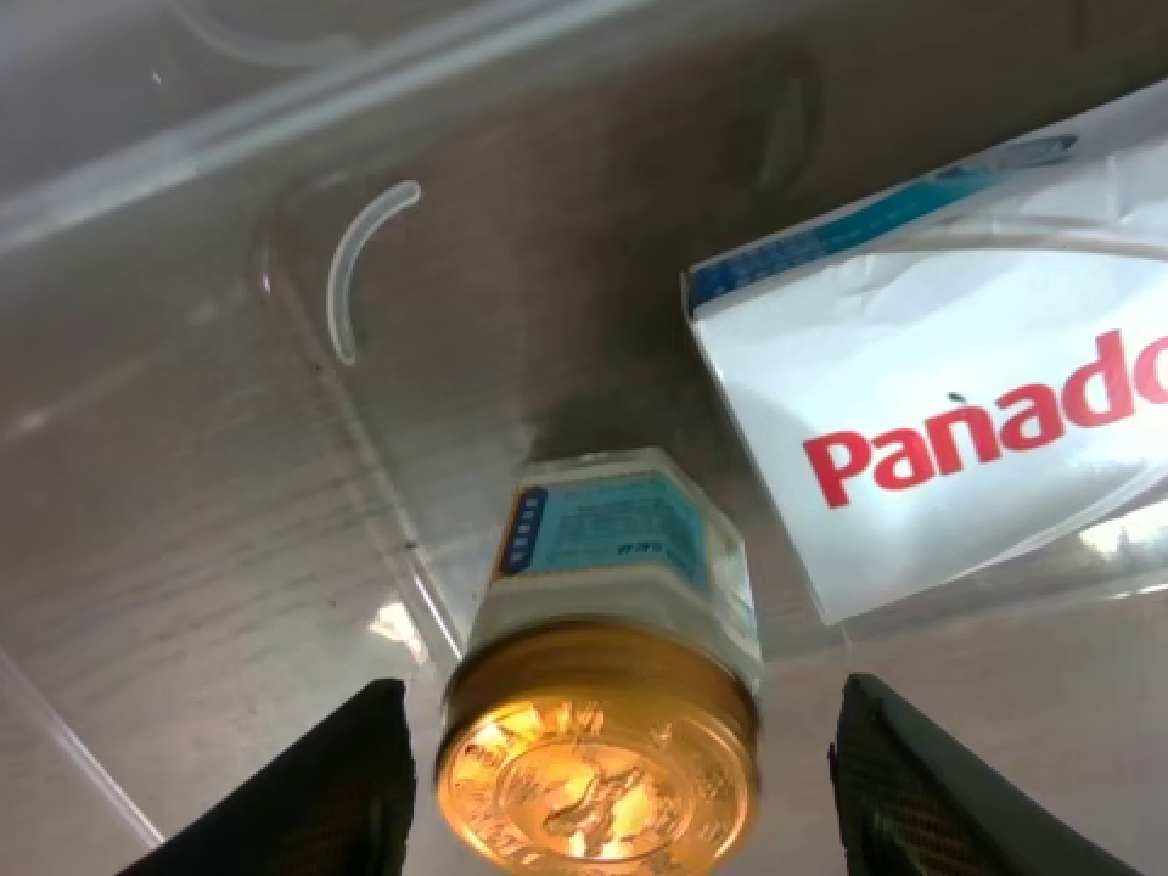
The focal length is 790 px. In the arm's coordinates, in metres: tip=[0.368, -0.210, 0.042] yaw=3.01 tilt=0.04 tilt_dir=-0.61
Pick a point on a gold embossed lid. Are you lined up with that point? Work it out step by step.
Gold embossed lid: at (597, 765)
Where the gripper would land: (623, 719)
Error right in the picture ≈ -0.002 m
Error up in the picture ≈ 0.008 m, after correcting for the viewing angle (in raw pixels, the point is below the landing spot)
Picture right, in the arm's axes = (cos(yaw), sin(yaw)) = (cos(3.01), sin(3.01)) = (-0.991, 0.131)
Picture up, in the arm's axes = (-sin(yaw), cos(yaw)) = (-0.131, -0.991)
Move = error right × picture right + error up × picture up = -0.002 × (-0.991, 0.131) + 0.008 × (-0.131, -0.991) = (0.001, -0.008) m
Goal = tip + move = (0.368, -0.210) + (0.001, -0.008) = (0.369, -0.218) m
Length of the move = √(0.001² + (-0.008)²) = 0.008 m
Lined up (within 0.02 m)? 0.008 < 0.02, so yes
